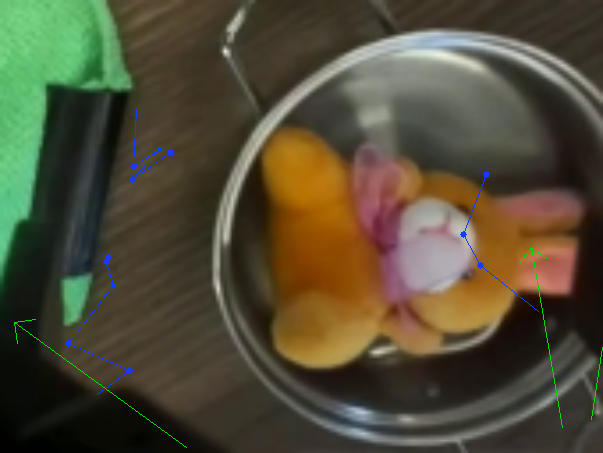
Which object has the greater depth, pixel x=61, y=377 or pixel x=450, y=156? Pixel x=450, y=156.
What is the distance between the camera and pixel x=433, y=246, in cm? 19.0 cm.
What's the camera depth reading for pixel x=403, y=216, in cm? 19.2 cm.
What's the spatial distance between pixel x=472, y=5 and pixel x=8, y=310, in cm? 14.8 cm.
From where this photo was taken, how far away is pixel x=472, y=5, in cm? 23.0 cm.
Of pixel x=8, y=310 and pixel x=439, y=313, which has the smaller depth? Pixel x=8, y=310.
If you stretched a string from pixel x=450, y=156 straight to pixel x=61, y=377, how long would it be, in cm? 13.9 cm.
